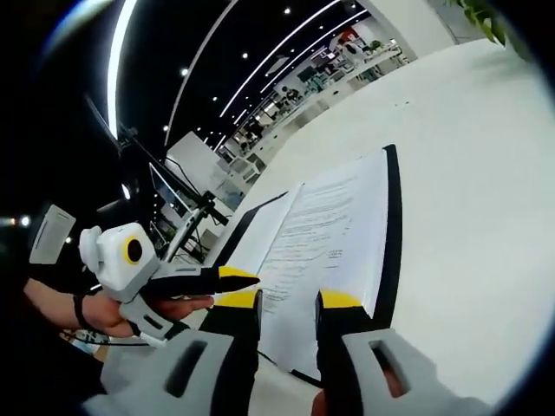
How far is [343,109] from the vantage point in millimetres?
640

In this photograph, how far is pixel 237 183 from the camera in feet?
12.09

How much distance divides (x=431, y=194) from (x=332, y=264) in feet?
0.41

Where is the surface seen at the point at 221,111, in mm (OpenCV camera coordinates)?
(-1936, -3112, 4784)

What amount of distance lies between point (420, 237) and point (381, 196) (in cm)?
7.4

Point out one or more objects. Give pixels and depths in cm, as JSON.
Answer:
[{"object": "printed page", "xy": [334, 225], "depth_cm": 21.5}]

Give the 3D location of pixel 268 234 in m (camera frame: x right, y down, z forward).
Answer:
(-0.030, 0.041, 0.340)

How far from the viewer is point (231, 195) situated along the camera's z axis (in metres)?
4.23

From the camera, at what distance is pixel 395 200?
0.17 meters

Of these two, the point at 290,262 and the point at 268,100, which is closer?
the point at 290,262

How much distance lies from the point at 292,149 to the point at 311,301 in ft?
2.35

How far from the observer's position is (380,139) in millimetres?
280

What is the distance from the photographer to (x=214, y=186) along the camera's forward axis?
426.6 cm

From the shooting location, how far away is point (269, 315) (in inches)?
7.18

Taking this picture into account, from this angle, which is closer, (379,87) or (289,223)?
(289,223)

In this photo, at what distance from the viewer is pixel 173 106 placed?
278.3 cm

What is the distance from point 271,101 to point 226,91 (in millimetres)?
1453
